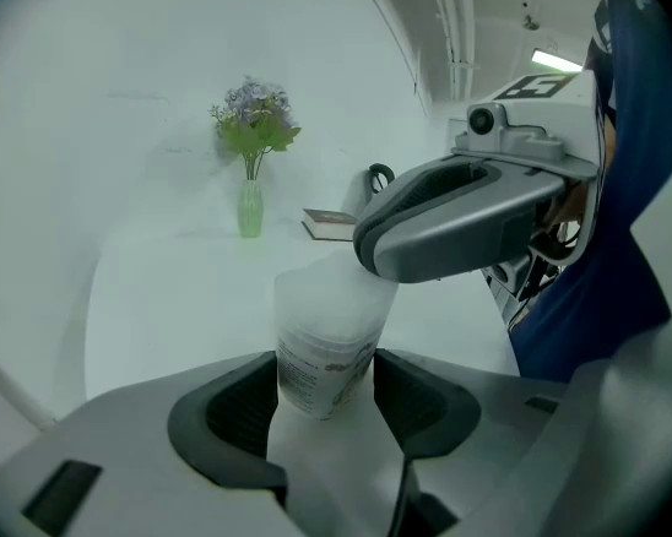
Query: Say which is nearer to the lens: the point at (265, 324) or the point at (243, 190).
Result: Of the point at (265, 324) and the point at (243, 190), the shallower in depth is the point at (265, 324).
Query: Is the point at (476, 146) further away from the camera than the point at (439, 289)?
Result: no
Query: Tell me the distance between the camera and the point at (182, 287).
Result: The distance from the camera to the point at (182, 287) comes out to 18.7 centimeters.
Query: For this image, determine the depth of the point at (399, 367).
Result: Judging by eye, the point at (399, 367) is 7.2 centimeters from the camera.
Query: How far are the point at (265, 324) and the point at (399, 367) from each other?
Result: The 3D distance between the point at (265, 324) and the point at (399, 367) comes to 13.3 centimeters.
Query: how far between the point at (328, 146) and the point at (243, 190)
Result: Measured in 3D, the distance from the point at (328, 146) to the point at (243, 190) is 50.0 centimeters.
